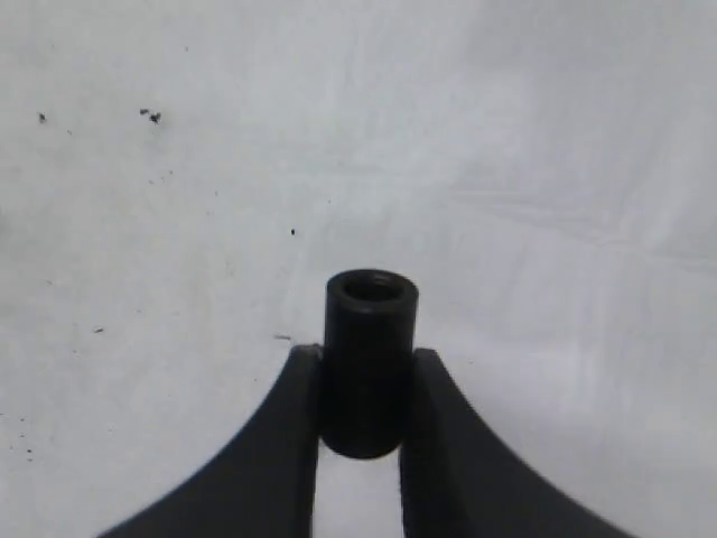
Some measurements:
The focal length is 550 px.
So how far away from us is the black sleeve in this picture?
Options: 4in | 12in | 2in | 7in
-> 4in
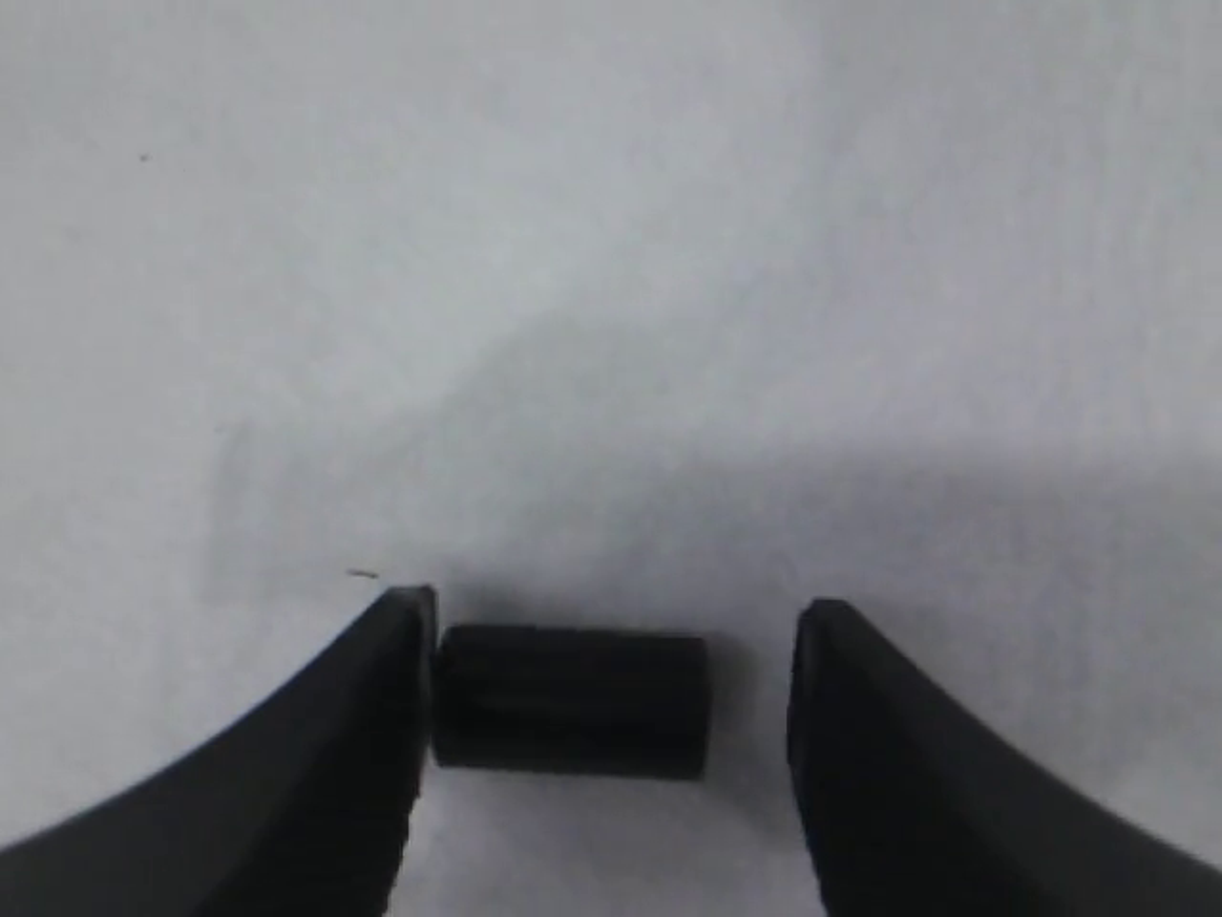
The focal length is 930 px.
So how far away from us is the short black cylindrical sleeve in this picture?
Options: 4in | 7in
-> 4in
